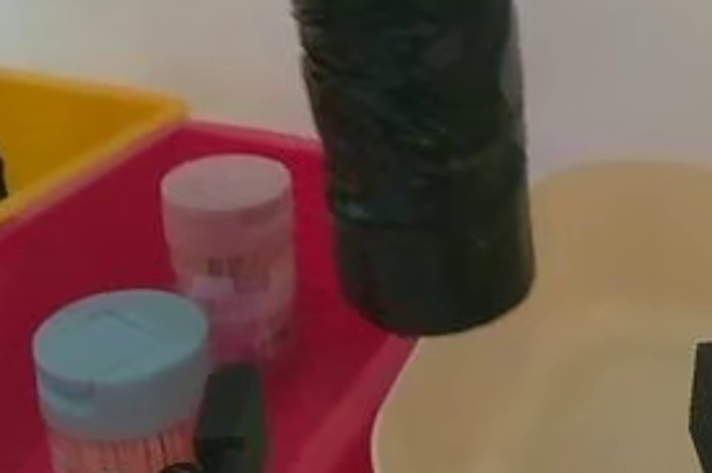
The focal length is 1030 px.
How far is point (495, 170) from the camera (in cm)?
21.4
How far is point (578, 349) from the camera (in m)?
0.438
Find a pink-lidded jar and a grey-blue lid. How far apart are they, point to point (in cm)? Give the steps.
Pink-lidded jar: pixel (227, 204), depth ≈ 37.7 cm
Grey-blue lid: pixel (118, 354), depth ≈ 28.8 cm
Offset across the image ≈ 4.1 cm
Depth offset = 37.7 − 28.8 = 8.9 cm
Distance = √(offset across the image² + depth offset²) = √(4.1² + 8.9²) = 9.8 cm
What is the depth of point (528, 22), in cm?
50.7
